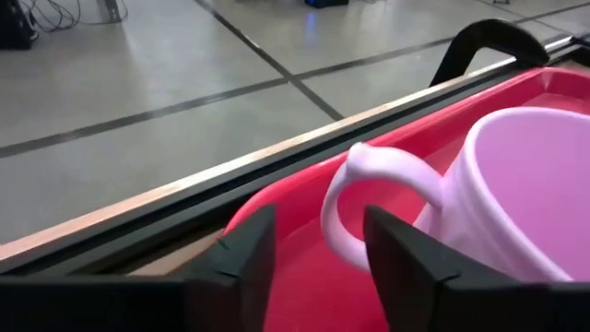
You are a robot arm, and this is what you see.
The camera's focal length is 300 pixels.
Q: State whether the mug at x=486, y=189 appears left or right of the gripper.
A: right
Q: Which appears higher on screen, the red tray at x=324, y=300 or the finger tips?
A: the finger tips
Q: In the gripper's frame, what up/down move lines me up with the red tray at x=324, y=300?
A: 0.051 m down
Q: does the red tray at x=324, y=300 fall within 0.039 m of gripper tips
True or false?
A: false
